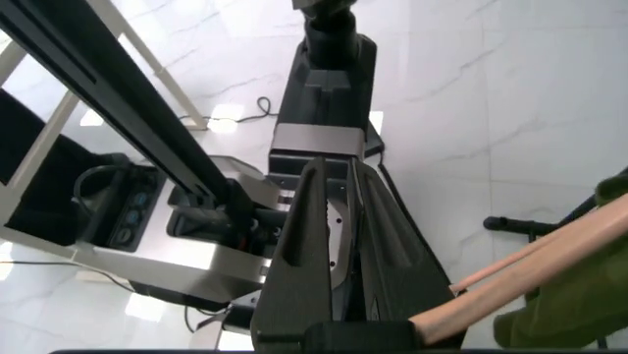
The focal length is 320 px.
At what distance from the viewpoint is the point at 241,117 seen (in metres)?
1.56

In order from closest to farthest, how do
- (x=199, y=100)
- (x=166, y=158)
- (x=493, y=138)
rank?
(x=166, y=158)
(x=493, y=138)
(x=199, y=100)

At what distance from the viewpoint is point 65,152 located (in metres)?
1.31

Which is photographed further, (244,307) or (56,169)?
(56,169)

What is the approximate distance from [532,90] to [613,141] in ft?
1.10

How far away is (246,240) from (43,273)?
156.4 cm

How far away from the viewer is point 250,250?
434 mm

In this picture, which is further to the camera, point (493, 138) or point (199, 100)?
point (199, 100)

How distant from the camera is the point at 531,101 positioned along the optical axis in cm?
129.2

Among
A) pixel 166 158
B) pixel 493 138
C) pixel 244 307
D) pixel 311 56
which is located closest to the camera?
pixel 166 158

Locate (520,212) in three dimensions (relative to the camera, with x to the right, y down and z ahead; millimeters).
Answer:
(710, 125, 1084)

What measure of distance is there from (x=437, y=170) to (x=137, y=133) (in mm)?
1152

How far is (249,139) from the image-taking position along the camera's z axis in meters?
1.49

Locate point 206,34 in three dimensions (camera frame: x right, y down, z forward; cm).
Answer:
(-64.9, -86.0, 192.8)

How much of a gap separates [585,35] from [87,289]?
244.7 centimetres

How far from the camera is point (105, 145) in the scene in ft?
5.49

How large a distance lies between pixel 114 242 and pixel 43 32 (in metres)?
0.35

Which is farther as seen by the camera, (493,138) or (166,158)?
(493,138)

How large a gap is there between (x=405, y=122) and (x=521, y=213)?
55.1 centimetres

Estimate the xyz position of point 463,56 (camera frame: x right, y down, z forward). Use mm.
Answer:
(698, -556, 1473)

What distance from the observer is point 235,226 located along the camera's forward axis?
0.39 meters

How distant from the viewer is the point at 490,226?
1.06m

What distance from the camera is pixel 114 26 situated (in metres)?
1.01
